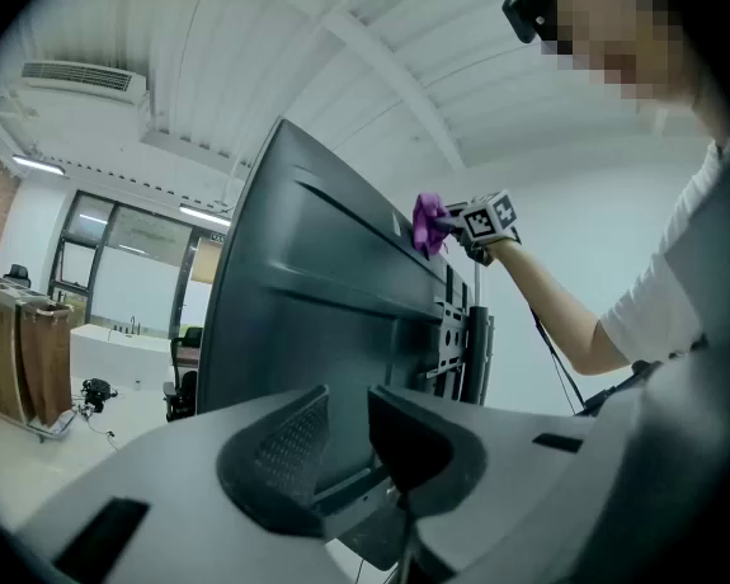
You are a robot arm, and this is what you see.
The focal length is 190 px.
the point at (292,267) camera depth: 27.3 cm
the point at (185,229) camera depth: 276.7 cm
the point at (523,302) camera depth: 120.2 cm
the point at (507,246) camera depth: 32.2 cm
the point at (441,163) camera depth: 197.8 cm
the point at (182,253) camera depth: 272.5 cm
